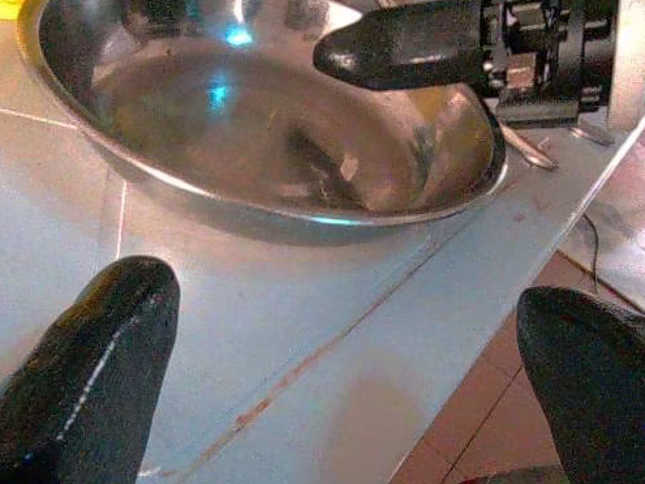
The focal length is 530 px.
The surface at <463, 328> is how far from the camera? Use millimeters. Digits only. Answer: 178
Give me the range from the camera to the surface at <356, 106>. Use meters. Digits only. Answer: 0.238
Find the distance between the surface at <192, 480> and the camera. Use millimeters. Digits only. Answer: 117
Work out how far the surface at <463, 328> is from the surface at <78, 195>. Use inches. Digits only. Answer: 5.3
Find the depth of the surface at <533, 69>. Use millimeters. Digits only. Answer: 172
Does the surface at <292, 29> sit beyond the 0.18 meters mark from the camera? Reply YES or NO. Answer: YES
